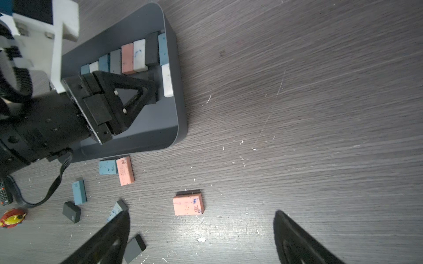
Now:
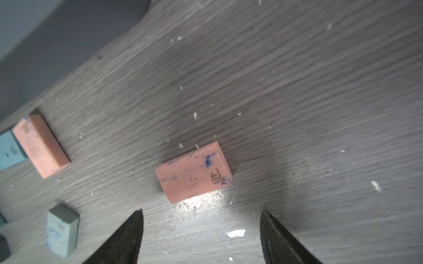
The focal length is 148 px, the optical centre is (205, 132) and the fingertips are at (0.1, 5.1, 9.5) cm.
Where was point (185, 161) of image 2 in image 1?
[185, 198]
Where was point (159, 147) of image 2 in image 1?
[176, 188]
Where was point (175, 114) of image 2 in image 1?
[186, 176]
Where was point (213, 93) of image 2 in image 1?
[202, 173]
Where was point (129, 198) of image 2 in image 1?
[156, 207]
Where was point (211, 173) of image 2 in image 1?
[194, 206]
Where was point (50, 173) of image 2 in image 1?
[125, 184]
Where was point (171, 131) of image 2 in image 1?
[183, 182]
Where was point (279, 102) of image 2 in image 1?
[226, 185]
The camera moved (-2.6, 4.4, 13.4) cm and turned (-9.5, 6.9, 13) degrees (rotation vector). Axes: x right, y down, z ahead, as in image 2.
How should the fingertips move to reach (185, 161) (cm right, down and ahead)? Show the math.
Match in image 1: (185, 198)
Lens distortion: small, but non-square pixels can throw off triangulation
Estimated depth ≈ 9.1 cm
Right of the camera = (x − centre x) × depth ÷ focal length = (185 − 205) × 9.1 ÷ 148 = -1.2 cm
Down from the camera = (y − centre y) × depth ÷ focal length = (161 − 132) × 9.1 ÷ 148 = 1.8 cm
From the fingertips = (right, down, depth) − fingertips = (-1.2, 1.8, 9.1) − (0.1, 5.1, 9.5) = (-1.3, -3.3, -0.4) cm
Would closing now pinch that exact spot? no
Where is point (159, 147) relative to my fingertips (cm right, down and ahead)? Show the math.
Match in image 1: (176, 188)
Lens distortion: small, but non-square pixels can throw off triangulation
Estimated depth ≈ 10.3 cm
Right of the camera = (x − centre x) × depth ÷ focal length = (159 − 205) × 10.3 ÷ 148 = -3.2 cm
Down from the camera = (y − centre y) × depth ÷ focal length = (147 − 132) × 10.3 ÷ 148 = 1.0 cm
From the fingertips = (right, down, depth) − fingertips = (-3.2, 1.0, 10.3) − (0.1, 5.1, 9.5) = (-3.3, -4.1, 0.8) cm
Would closing now pinch that exact spot? no
